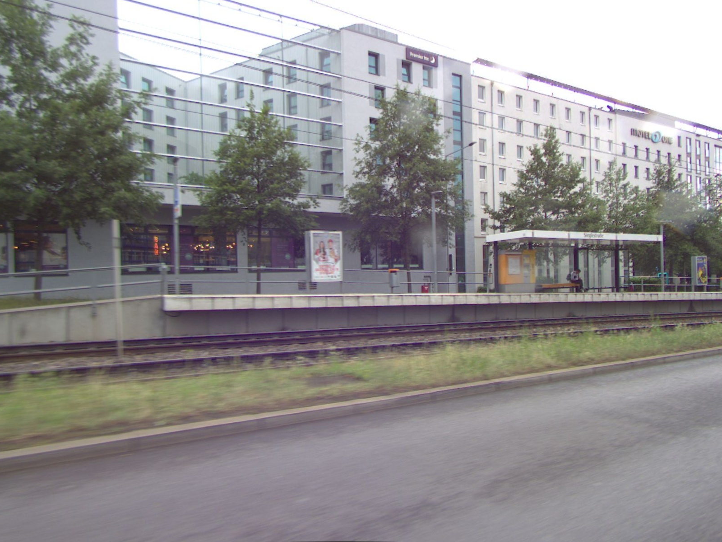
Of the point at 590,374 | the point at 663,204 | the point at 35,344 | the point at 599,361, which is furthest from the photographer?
the point at 663,204

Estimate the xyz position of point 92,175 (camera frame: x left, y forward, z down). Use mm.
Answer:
(15114, 24496, -5173)

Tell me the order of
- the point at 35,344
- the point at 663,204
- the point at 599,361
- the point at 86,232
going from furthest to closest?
the point at 663,204, the point at 86,232, the point at 35,344, the point at 599,361

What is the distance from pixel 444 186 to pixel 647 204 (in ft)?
73.2

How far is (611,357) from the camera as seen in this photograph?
7.89 m

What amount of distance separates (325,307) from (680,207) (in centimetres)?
4900

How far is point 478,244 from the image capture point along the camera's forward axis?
46510 mm

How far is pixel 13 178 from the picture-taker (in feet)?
61.1

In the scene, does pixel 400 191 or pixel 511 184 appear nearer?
pixel 400 191

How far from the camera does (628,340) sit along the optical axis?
31.8 feet

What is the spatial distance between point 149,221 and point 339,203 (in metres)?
15.0

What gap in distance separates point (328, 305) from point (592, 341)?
829 centimetres

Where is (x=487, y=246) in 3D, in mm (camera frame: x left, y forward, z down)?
(-13286, 47306, -2470)

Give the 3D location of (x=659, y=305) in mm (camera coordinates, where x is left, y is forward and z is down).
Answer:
(-16807, 25633, 1882)

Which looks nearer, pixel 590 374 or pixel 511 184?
pixel 590 374

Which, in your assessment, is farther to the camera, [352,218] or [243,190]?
[352,218]

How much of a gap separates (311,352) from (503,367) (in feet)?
13.9

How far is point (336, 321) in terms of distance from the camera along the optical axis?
1538 centimetres

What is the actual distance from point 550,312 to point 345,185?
21976 mm

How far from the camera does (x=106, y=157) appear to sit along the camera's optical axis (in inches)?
900

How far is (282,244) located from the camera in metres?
37.5

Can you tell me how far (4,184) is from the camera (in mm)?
18714

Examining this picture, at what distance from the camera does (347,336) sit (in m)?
12.2
